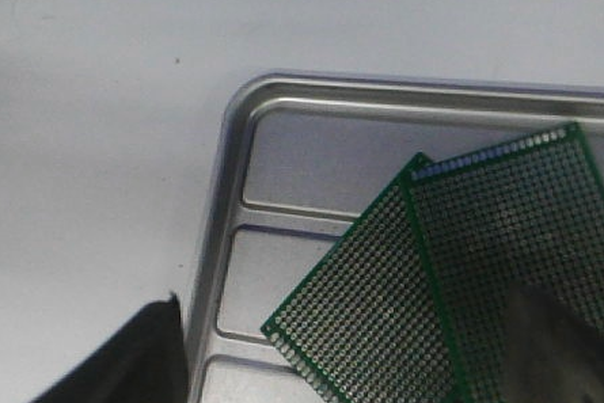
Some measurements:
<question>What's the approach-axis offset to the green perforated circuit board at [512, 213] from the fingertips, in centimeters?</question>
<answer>Roughly 9.8 centimeters.</answer>
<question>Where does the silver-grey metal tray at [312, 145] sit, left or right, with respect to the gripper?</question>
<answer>left</answer>
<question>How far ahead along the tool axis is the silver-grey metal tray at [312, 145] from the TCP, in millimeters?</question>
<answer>Around 127 millimeters to go.</answer>
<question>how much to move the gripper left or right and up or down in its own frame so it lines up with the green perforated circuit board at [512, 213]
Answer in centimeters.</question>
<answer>It's 5.4 centimeters right and 2.0 centimeters down in the gripper's frame.</answer>
